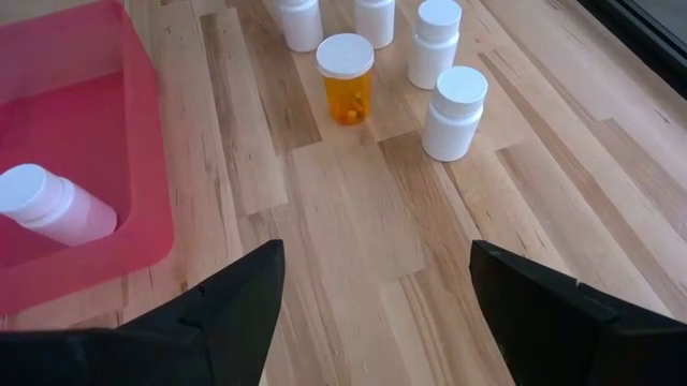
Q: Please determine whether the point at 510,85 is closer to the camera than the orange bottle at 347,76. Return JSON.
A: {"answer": false}
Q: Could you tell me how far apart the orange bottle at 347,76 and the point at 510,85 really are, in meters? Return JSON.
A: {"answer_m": 0.170}
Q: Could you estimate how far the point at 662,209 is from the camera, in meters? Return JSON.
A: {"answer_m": 0.262}
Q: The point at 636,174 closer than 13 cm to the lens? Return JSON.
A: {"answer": false}
